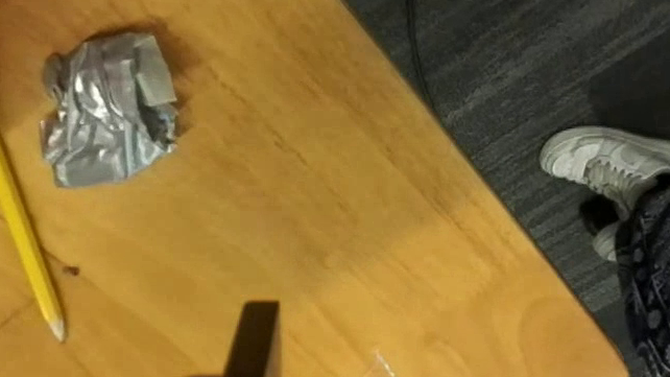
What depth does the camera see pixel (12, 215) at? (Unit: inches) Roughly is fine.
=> 11
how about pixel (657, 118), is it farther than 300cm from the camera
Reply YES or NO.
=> NO
